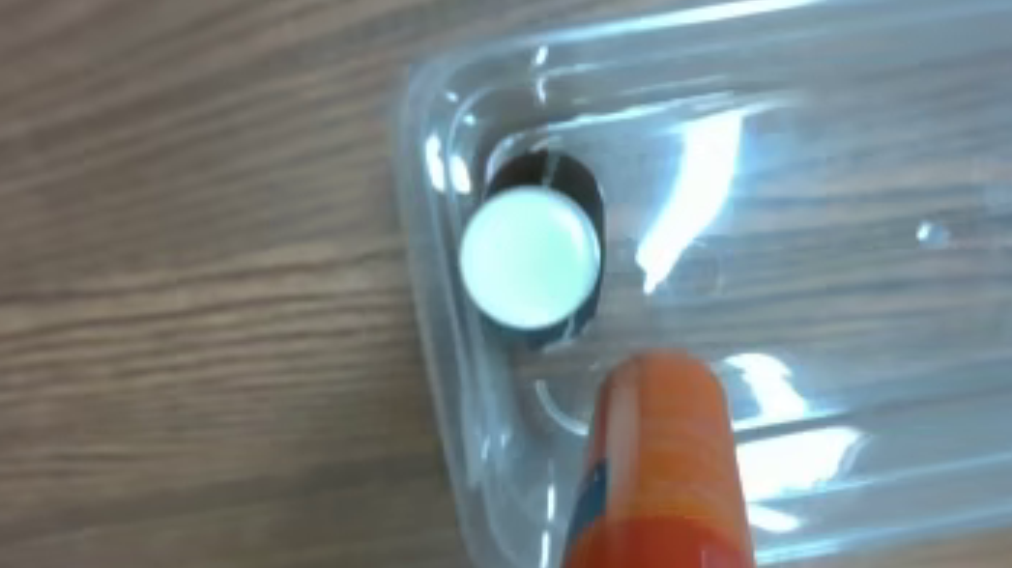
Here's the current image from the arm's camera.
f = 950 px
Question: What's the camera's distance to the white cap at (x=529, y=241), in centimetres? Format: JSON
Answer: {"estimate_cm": 19.8}

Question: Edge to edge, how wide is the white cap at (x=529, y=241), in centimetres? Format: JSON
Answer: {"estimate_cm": 2.9}

